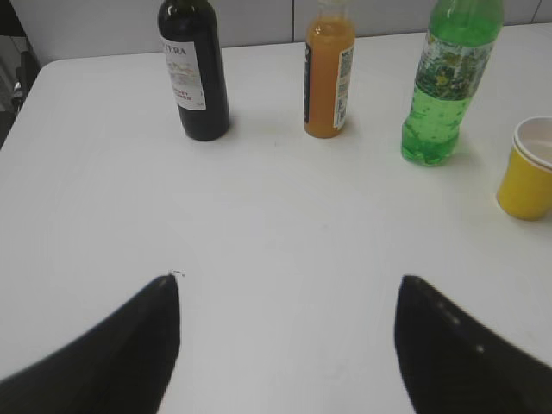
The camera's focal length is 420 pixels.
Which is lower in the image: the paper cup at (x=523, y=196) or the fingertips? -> the fingertips
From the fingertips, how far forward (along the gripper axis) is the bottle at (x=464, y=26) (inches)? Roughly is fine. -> 11 inches
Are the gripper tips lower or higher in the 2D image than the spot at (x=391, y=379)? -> higher
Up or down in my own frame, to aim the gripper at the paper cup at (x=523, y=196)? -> down
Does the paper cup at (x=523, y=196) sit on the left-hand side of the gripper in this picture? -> no
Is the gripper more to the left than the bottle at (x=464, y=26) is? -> yes
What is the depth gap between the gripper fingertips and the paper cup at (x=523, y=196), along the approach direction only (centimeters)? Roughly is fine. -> 27 centimeters
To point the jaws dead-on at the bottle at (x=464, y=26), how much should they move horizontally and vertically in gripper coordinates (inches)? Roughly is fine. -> right: 6 inches, then up: 3 inches
